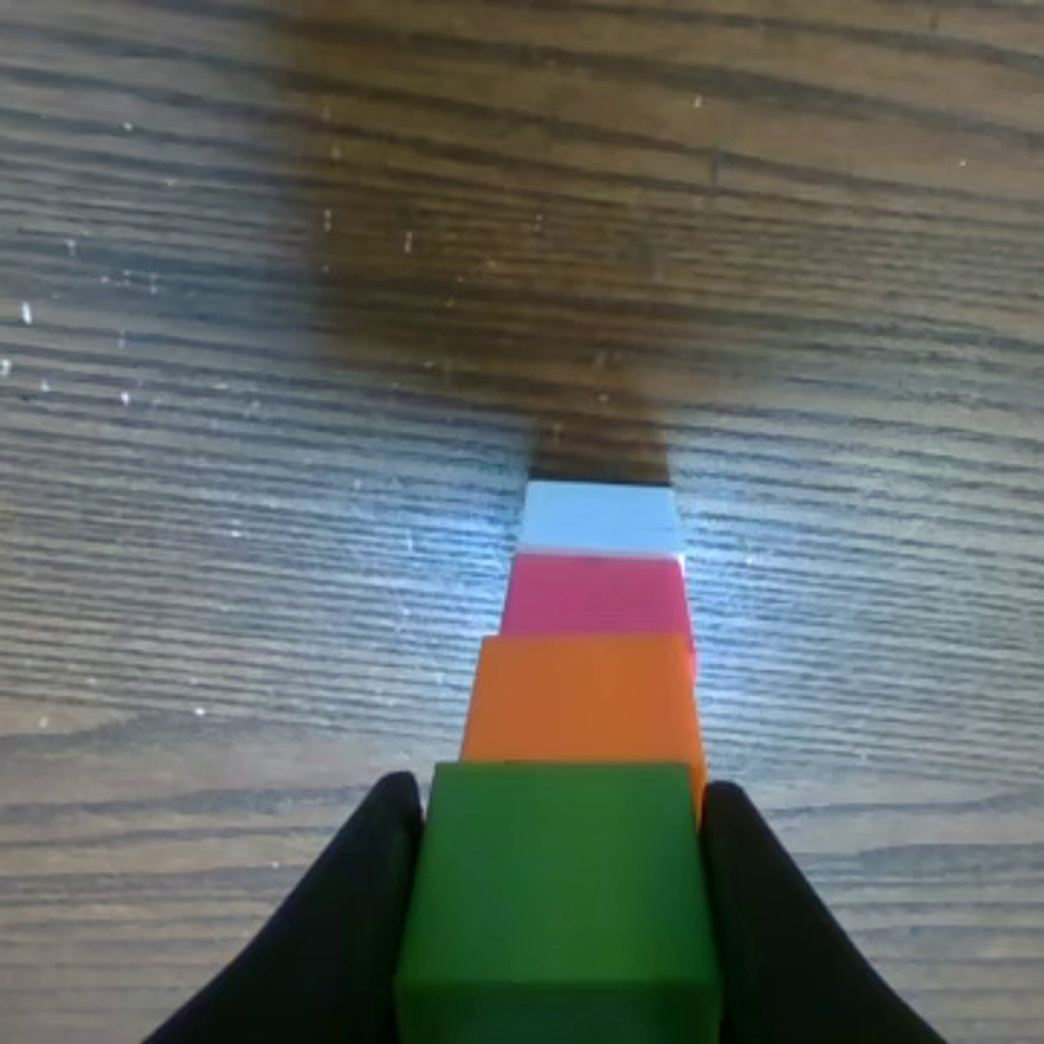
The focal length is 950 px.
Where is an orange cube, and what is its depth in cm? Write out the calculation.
Pixel: (578, 697)
Edges: (475, 678), (697, 722)
Apparent span = sqrt((697 - 475)^2 + (722 - 678)^2) = 226 px
Physical span ≈ 2.5 cm
Depth = focal length * physical span / apparent span = 950 * 2.5 / 226 = 10.5 cm
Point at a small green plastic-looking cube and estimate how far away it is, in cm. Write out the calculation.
Pixel: (558, 952)
Edges: (413, 903), (706, 903)
Apparent span = 706 - 413 = 293 px
Physical span ≈ 2.3 cm
Depth = focal length * physical span / apparent span = 950 * 2.3 / 293 = 7.5 cm
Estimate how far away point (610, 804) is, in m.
0.082
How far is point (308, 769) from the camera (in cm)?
19.5
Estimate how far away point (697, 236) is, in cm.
15.0
